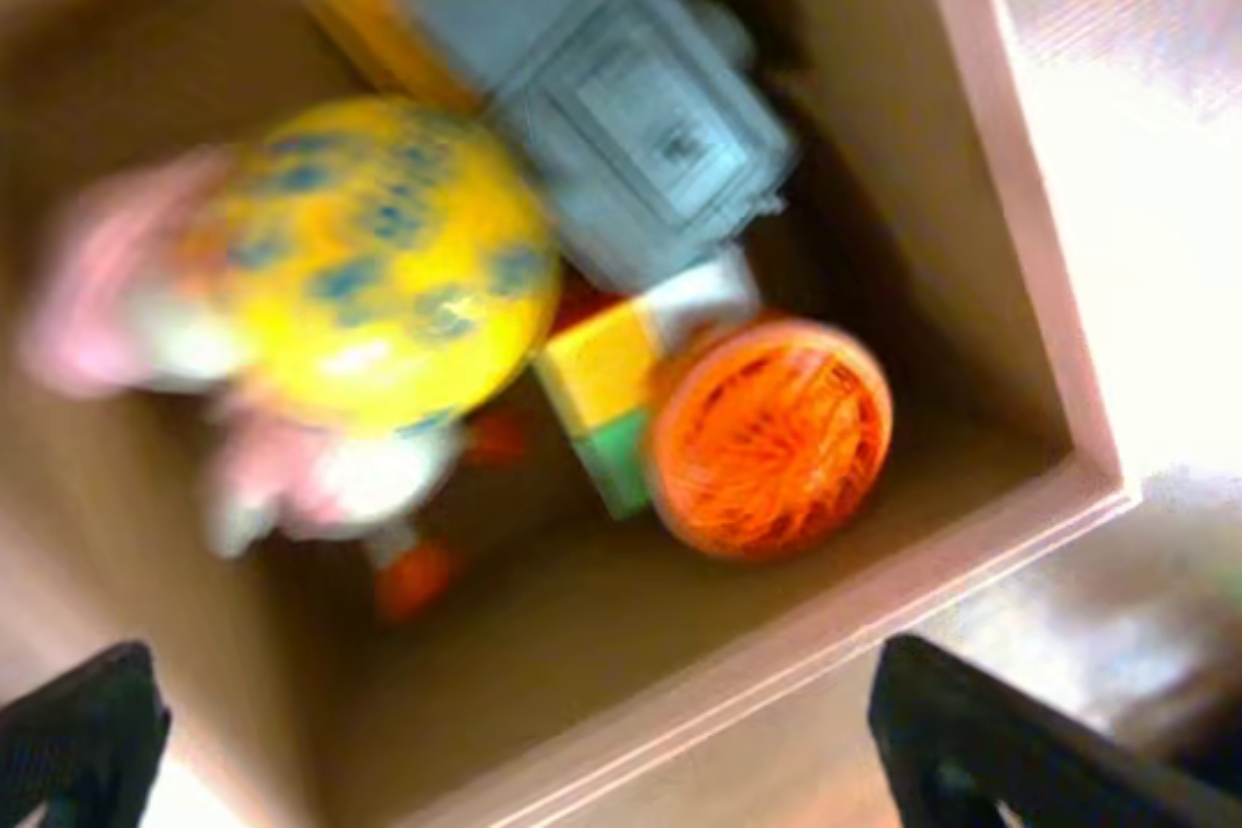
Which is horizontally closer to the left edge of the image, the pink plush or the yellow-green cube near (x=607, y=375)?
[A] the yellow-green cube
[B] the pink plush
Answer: B
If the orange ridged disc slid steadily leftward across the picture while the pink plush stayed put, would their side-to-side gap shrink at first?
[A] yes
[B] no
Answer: A
